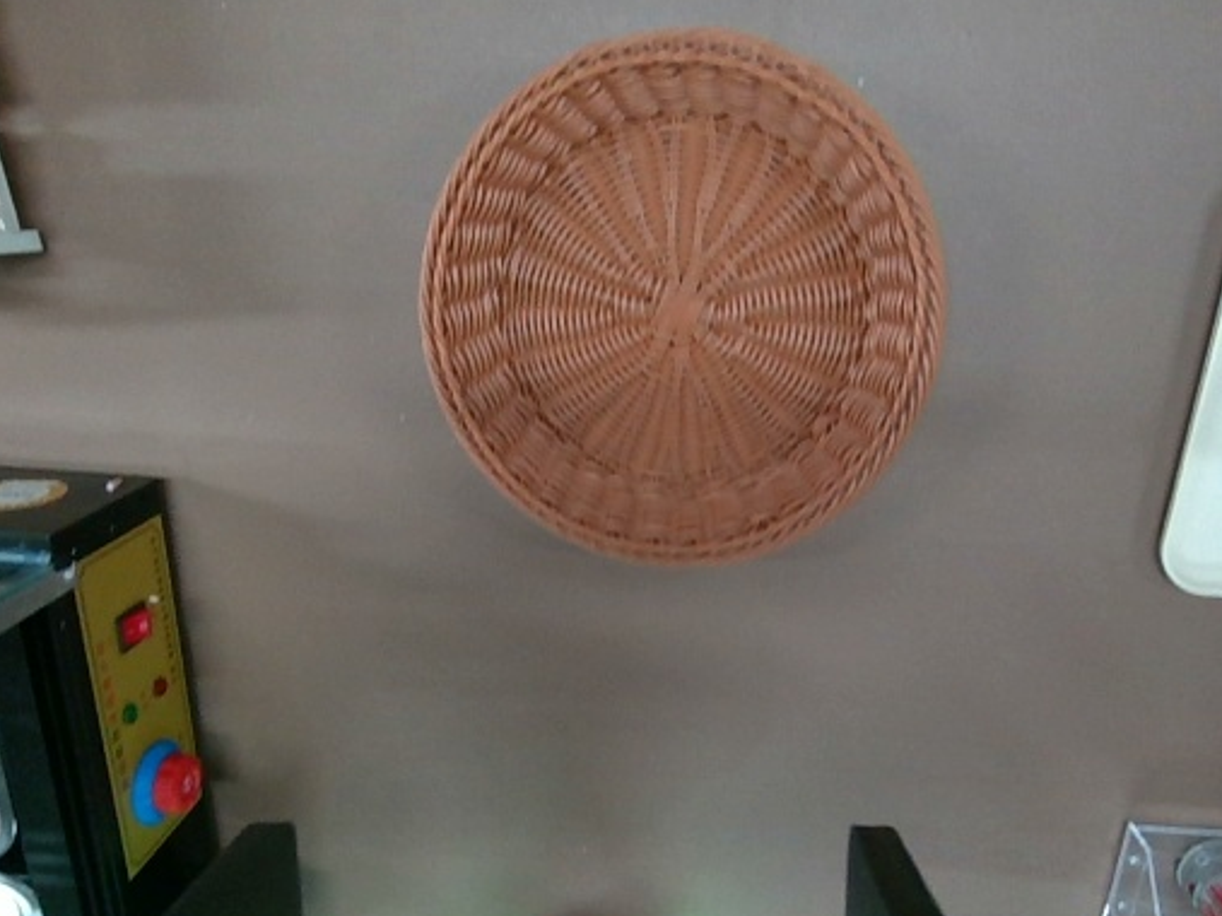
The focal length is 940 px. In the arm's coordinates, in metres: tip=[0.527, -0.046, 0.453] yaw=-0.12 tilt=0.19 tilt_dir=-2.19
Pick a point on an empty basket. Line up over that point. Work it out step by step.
Empty basket: at (683, 290)
Going straight down, the gripper lands at: (688, 393)
Error right in the image ≈ -0.003 m
Error up in the image ≈ 0.063 m
Image right, in the arm's axes = (cos(yaw), sin(yaw)) = (cos(-0.12), sin(-0.12)) = (0.993, -0.120)
Image up, in the arm's axes = (-sin(yaw), cos(yaw)) = (0.120, 0.993)
Move = error right * image right + error up * image up = -0.003 * (0.993, -0.120) + 0.063 * (0.120, 0.993) = (0.005, 0.063) m
Goal = tip + move = (0.527, -0.046) + (0.005, 0.063) = (0.532, 0.017) m
Distance to move = sqrt(0.005^2 + 0.063^2) = 0.063 m
Lined up before moving (within 0.02 m)? 0.063 >= 0.02, so no
